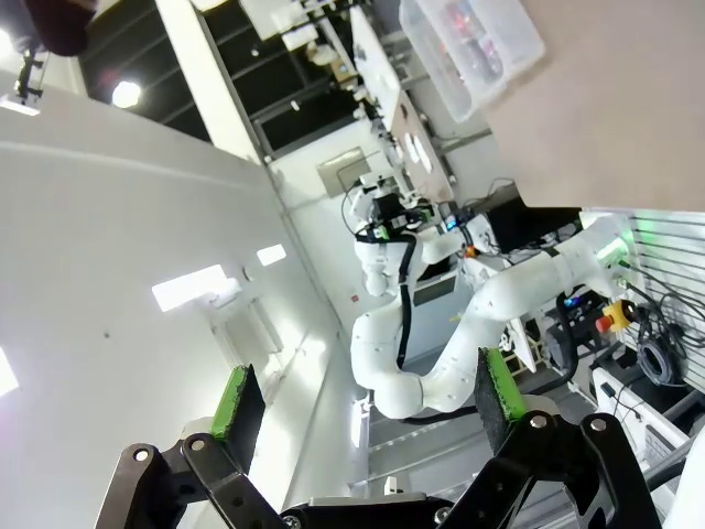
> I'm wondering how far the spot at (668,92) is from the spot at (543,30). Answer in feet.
0.9
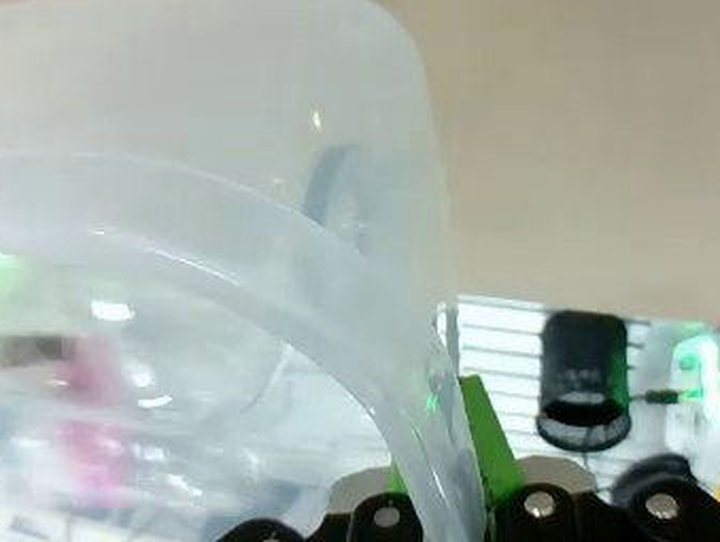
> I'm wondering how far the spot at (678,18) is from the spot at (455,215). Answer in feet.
0.5
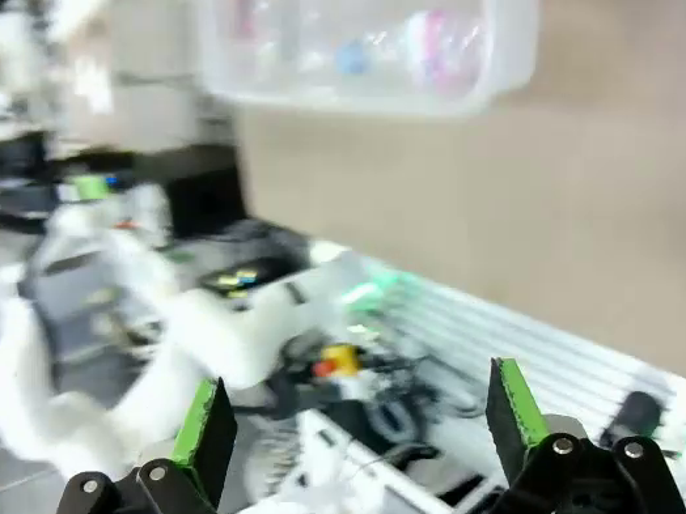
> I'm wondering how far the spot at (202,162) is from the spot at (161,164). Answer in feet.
0.8
